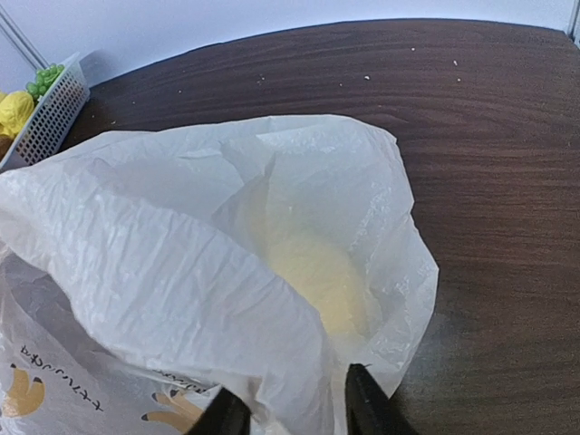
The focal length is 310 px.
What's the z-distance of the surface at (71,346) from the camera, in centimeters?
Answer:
20.2 cm
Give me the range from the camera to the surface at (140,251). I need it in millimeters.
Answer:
71 mm
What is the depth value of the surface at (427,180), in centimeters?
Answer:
23.8 cm
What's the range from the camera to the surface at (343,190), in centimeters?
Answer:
17.8 cm
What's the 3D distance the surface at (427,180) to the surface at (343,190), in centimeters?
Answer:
10.2 cm
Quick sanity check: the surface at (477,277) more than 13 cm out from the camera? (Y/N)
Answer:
Y
